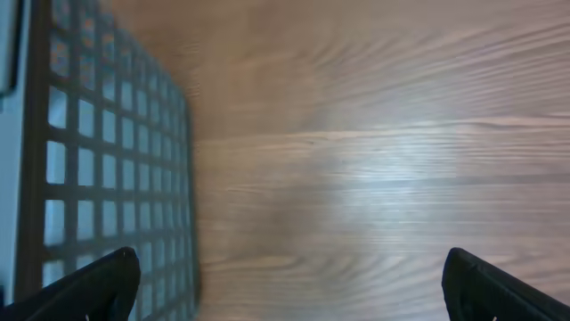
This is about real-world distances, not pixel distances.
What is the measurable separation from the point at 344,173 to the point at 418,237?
0.118m

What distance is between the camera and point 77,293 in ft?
0.215

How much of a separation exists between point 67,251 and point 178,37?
37.0 cm

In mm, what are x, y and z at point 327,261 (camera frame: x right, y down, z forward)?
(52, 126, 364)

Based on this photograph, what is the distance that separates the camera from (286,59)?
40.9 cm

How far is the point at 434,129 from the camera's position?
36.2 cm

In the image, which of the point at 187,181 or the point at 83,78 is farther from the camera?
the point at 187,181

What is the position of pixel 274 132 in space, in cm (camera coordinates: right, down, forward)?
(-1.6, -4.0, 39.8)

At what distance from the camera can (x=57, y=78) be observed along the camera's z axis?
7.18 inches

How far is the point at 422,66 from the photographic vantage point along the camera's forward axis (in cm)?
37.5

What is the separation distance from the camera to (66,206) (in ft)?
0.580

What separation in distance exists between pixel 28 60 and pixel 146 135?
0.126 metres

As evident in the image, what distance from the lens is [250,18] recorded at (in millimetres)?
428

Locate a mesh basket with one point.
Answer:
(106,160)

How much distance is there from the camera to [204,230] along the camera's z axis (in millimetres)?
397

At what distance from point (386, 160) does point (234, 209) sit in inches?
8.29

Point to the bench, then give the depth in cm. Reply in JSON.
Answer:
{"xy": [357, 160], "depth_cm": 37.3}

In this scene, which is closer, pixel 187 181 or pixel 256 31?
pixel 187 181

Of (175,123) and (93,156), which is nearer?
(93,156)
